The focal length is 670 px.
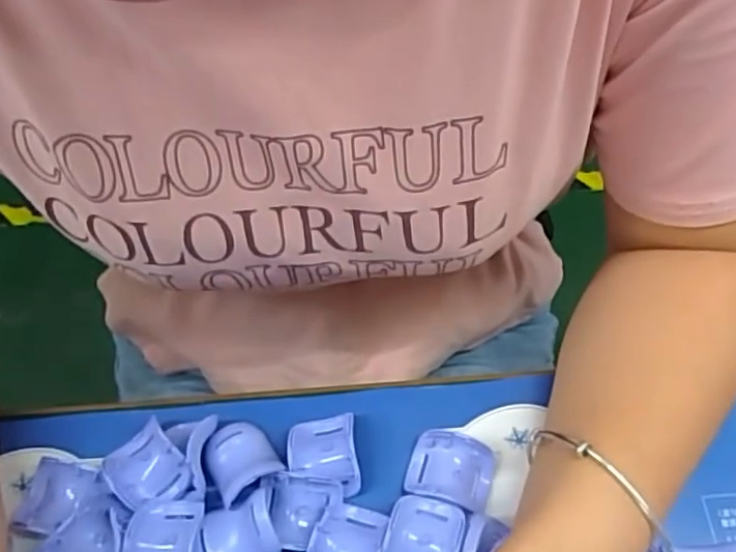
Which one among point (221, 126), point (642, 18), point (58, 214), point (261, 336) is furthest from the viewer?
point (261, 336)

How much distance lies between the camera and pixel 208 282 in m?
0.30

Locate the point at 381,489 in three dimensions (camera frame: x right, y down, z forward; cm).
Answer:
(0.6, 9.7, 30.6)

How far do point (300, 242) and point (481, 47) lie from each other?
0.357ft

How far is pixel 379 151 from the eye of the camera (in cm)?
24.7

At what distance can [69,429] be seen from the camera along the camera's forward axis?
0.33m

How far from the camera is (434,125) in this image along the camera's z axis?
0.777ft

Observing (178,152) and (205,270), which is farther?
(205,270)

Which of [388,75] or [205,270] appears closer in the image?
[388,75]

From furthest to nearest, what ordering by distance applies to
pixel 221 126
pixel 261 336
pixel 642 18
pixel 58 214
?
pixel 261 336
pixel 58 214
pixel 221 126
pixel 642 18

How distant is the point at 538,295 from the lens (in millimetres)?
461

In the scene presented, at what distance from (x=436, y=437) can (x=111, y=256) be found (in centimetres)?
16.2

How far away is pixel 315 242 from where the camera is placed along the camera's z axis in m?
0.28

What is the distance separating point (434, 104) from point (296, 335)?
21.5 centimetres

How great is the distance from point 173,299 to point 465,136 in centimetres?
25.9

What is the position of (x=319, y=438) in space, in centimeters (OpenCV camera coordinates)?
(-2.2, 7.6, 31.5)

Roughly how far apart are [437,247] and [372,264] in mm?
32

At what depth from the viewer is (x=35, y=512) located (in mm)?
307

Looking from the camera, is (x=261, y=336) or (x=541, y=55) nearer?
(x=541, y=55)

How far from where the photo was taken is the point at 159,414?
31.6 centimetres

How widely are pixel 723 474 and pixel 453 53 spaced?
23.1cm

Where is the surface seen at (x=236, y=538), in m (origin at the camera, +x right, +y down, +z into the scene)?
(-0.054, 0.109, 0.285)

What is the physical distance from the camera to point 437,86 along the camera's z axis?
22.7cm
